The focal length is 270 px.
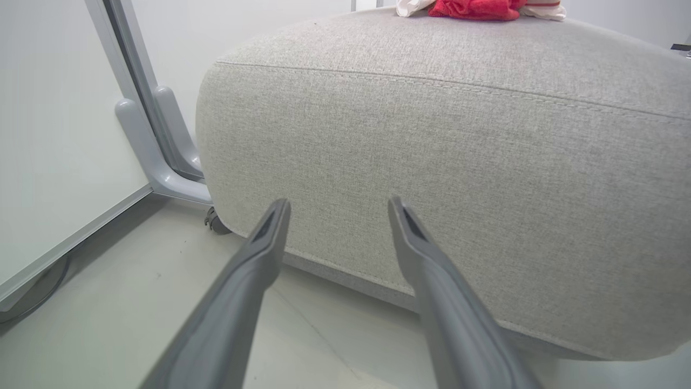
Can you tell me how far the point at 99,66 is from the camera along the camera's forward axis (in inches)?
15.52

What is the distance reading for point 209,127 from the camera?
290 mm

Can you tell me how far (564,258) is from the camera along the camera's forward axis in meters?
0.195

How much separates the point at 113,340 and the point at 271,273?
445 mm

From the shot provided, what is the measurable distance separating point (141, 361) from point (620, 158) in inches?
21.23

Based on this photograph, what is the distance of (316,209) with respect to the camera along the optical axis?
0.272m

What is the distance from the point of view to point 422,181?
21.2 centimetres

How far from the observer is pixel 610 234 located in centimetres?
17.5

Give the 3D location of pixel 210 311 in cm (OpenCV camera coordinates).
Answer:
(-3.1, 2.9, 6.0)

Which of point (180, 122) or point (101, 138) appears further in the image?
point (180, 122)

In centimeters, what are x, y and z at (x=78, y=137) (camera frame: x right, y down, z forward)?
(-41.3, -7.4, 38.7)

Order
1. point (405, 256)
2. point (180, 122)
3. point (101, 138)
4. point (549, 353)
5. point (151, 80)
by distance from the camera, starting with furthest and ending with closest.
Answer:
1. point (180, 122)
2. point (151, 80)
3. point (101, 138)
4. point (549, 353)
5. point (405, 256)

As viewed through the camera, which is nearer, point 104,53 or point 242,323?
point 242,323

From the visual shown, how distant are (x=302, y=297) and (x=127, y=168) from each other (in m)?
0.396

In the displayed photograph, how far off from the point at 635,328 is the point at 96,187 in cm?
70.6

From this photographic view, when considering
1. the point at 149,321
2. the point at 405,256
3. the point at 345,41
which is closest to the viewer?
the point at 405,256

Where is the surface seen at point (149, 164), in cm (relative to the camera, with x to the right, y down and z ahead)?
(-38.2, -4.1, 50.4)

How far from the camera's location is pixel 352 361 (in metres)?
0.339

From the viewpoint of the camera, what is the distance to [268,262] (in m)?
0.080

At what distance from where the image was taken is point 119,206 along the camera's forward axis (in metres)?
0.470

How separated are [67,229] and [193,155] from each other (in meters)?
0.256

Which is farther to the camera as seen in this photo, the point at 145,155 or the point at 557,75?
the point at 145,155

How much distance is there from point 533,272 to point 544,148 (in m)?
0.104
